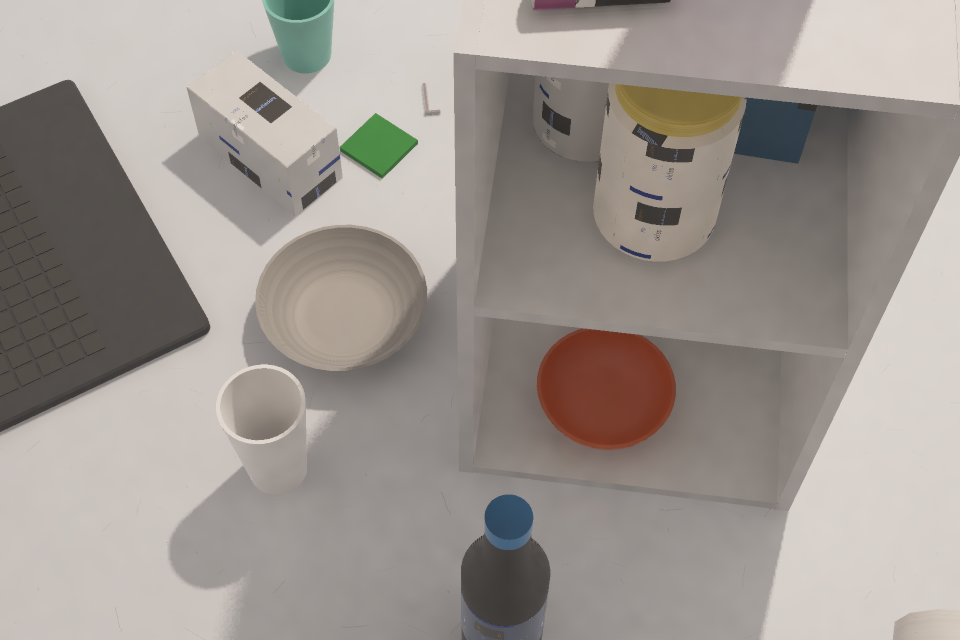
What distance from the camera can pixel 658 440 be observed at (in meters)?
1.15

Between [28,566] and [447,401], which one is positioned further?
[447,401]

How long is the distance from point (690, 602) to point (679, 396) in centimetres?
17.1

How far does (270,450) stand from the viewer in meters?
1.05

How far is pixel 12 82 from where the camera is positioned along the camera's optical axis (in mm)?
1352

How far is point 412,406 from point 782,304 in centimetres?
36.1

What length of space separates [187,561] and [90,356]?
0.20 meters

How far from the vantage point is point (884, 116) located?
0.89 m

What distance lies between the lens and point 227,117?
4.069 ft

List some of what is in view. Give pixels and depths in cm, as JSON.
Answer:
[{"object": "cup", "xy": [302, 36], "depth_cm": 130.5}, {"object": "bottle", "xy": [505, 576], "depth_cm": 92.3}]

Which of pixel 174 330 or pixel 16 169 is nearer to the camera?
pixel 174 330

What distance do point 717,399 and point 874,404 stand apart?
0.431 feet

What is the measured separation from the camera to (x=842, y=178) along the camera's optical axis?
986mm

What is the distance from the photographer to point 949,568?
1.11 metres

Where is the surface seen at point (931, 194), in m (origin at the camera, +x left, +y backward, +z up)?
(-0.241, -0.770, 0.067)

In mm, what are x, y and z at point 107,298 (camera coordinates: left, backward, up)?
(315, -1218, 18)

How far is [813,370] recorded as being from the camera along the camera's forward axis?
103.3 cm

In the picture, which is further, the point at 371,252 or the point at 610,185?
the point at 371,252
